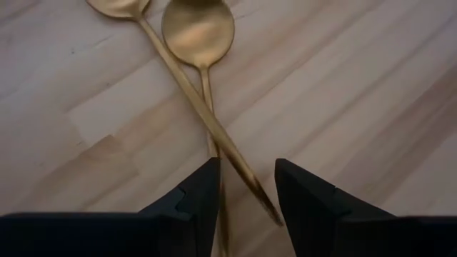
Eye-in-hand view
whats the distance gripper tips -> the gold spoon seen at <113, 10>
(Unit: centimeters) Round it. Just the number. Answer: 12
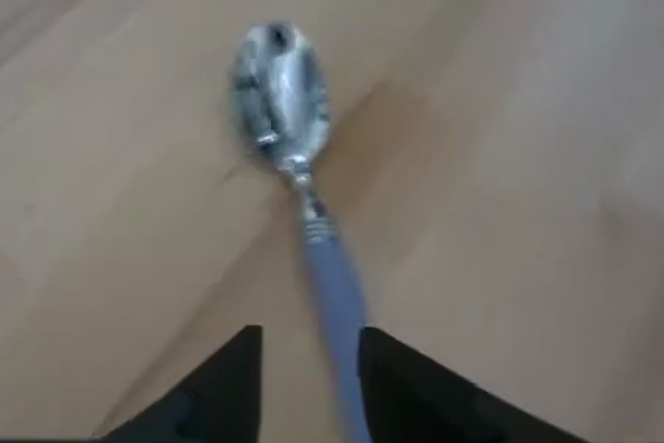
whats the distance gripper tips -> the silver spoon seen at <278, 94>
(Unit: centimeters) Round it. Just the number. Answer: 10
